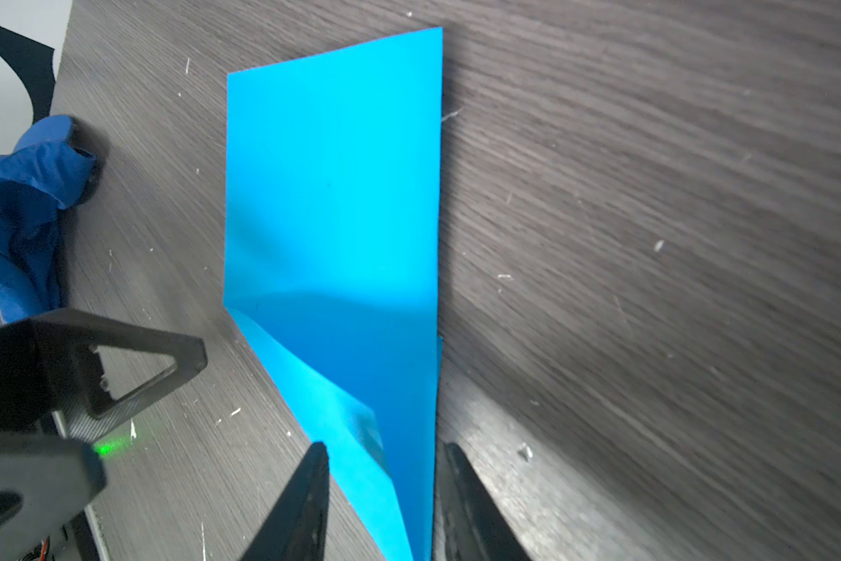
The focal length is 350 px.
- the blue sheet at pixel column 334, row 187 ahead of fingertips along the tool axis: 0.085m
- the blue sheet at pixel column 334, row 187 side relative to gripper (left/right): left
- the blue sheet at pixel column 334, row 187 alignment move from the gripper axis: left 0.021m; up 0.046m
